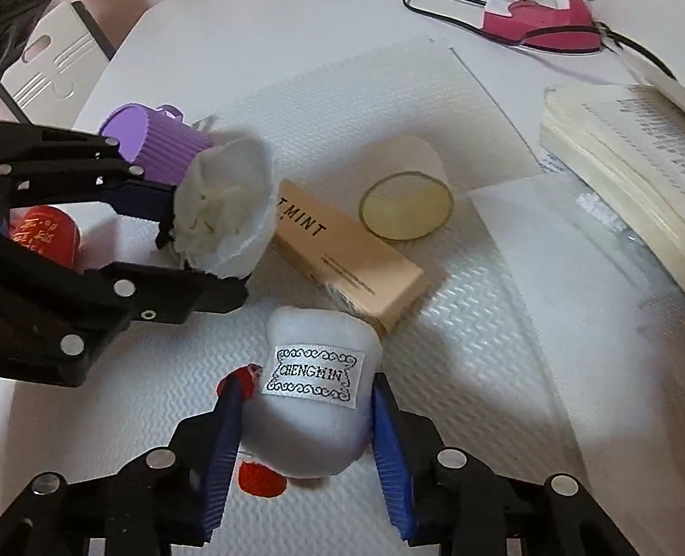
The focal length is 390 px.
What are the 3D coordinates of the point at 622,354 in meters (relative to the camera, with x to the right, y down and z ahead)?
(0.109, 0.028, 0.120)

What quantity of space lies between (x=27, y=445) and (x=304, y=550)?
192 millimetres

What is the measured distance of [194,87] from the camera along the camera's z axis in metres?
0.34

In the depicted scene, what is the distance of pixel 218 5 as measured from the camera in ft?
1.71

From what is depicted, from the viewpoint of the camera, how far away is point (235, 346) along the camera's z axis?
169mm

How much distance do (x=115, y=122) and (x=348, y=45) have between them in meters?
0.20

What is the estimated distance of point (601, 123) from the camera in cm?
14.5

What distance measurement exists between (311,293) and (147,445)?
0.346 ft

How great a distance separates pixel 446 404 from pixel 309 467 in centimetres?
5.8

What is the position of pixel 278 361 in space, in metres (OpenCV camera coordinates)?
(-0.019, 0.025, 0.114)

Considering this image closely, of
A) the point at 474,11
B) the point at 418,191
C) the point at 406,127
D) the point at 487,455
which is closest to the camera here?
the point at 487,455

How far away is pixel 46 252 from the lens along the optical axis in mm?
196

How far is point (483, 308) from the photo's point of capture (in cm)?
14.8

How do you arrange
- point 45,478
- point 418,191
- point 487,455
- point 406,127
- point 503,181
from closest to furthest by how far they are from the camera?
point 45,478 < point 487,455 < point 418,191 < point 503,181 < point 406,127

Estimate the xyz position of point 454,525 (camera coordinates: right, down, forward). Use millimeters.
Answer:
(22, 45, 60)

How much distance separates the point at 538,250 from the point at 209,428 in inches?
5.62

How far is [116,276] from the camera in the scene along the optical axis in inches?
4.36

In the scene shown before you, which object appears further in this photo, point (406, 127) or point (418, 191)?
point (406, 127)

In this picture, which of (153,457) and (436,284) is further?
(436,284)

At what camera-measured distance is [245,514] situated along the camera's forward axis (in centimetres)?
12.8

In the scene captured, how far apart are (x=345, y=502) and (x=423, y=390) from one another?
0.05 m

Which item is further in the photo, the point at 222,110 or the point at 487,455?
the point at 222,110

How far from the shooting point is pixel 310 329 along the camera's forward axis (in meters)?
0.12
